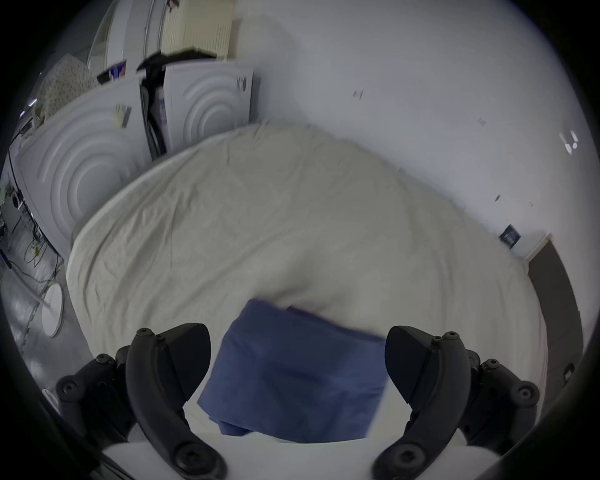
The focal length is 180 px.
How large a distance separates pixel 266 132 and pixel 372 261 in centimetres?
66.8

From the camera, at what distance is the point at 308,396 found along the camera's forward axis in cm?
17.1

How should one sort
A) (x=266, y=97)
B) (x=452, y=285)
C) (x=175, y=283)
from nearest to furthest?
(x=175, y=283)
(x=452, y=285)
(x=266, y=97)

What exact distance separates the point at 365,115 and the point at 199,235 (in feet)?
3.115

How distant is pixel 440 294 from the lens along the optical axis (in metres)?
0.309

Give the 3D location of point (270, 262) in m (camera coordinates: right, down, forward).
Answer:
(-0.050, 0.036, 0.298)

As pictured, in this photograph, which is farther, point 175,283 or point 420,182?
point 420,182

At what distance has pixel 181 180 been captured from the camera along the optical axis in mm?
392

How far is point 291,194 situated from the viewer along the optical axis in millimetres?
417

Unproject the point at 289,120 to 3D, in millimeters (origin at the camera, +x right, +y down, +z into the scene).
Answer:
(-67, -759, 958)

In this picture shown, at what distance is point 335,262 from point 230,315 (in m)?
0.201

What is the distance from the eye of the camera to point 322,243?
1.123 ft

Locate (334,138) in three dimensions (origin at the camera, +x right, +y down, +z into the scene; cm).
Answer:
(17.1, -50.4, 77.7)

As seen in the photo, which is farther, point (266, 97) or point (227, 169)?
point (266, 97)

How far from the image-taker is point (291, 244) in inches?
12.88

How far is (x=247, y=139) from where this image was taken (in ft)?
1.959

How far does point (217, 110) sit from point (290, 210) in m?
0.792

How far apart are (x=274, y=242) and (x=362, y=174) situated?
0.435 m

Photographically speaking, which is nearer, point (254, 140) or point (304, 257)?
point (304, 257)

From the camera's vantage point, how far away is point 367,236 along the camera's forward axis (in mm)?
376

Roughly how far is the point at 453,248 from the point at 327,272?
45.2cm

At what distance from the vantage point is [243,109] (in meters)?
0.846

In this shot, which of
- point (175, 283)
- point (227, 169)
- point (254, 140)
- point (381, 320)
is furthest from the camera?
point (254, 140)
